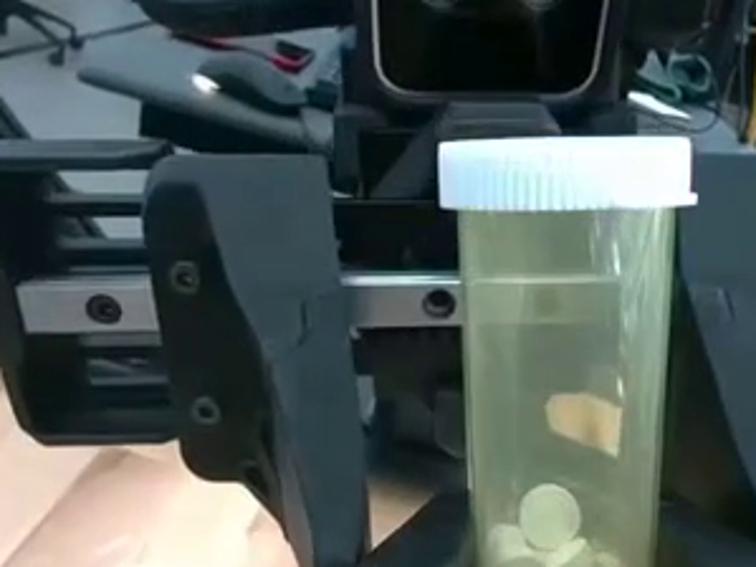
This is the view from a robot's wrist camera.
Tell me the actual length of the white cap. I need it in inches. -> 1.0 in
